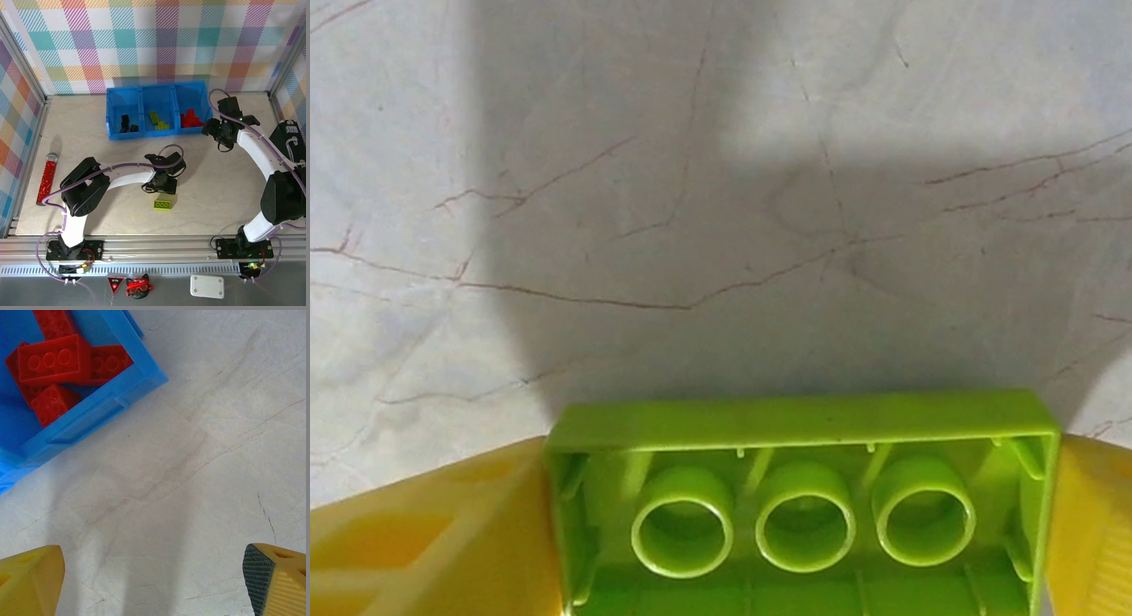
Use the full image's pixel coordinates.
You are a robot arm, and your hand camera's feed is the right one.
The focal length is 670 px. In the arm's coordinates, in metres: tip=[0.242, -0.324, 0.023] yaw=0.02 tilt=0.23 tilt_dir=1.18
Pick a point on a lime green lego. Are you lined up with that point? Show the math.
Lime green lego: pixel (798, 508)
Going straight down, the gripper lands at: (804, 475)
Error right in the image ~ -0.001 m
Error up in the image ~ -0.005 m
Image right, in the arm's axes = (cos(yaw), sin(yaw)) = (cos(0.02), sin(0.02)) = (1.000, 0.020)
Image up, in the arm's axes = (-sin(yaw), cos(yaw)) = (-0.020, 1.000)
Move = error right * image right + error up * image up = -0.001 * (1.000, 0.020) + (-0.005) * (-0.020, 1.000) = (-0.001, -0.005) m
Target = tip + move = (0.242, -0.324) + (-0.001, -0.005) = (0.241, -0.329) m
Length of the move = sqrt((-0.001)**2 + (-0.005)**2) = 0.005 m
Lined up (within 0.02 m)? 0.005 < 0.02, so yes
